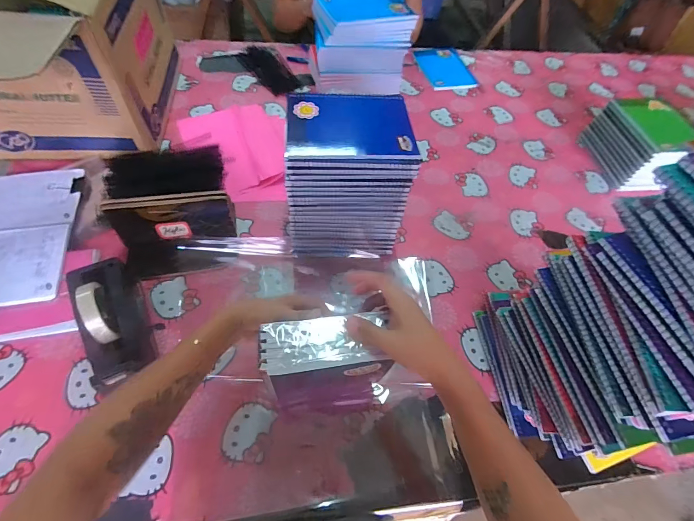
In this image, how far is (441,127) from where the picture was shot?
0.97 meters

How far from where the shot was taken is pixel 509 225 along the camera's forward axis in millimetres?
797

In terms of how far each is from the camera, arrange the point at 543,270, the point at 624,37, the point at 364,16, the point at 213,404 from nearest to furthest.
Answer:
the point at 543,270, the point at 213,404, the point at 364,16, the point at 624,37

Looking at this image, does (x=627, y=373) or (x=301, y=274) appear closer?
(x=627, y=373)

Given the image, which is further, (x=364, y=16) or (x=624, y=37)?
(x=624, y=37)

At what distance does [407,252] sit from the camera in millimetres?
728

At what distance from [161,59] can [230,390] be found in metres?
0.82

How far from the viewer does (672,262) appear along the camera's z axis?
312 mm

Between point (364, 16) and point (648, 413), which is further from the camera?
point (364, 16)

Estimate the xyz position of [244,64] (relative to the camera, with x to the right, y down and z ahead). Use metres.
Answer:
(-0.303, -0.578, 1.040)

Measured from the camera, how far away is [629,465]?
21.20 inches

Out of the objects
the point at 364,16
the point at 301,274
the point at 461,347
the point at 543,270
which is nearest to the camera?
the point at 543,270

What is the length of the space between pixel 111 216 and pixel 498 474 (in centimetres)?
66.4

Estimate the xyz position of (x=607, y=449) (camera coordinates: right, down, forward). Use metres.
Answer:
(0.292, 0.212, 0.395)

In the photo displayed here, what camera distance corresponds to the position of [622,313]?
0.36 metres

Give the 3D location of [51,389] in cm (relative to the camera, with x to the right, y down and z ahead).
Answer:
(-45.1, 19.7, 53.8)

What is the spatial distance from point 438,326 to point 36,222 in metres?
0.79

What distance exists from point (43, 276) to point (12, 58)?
38.1 centimetres

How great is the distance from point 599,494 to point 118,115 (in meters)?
1.91

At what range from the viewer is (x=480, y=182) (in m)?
0.86

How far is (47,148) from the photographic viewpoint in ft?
2.50

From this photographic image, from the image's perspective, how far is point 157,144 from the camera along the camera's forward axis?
0.82 metres

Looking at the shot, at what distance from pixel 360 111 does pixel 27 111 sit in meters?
0.66
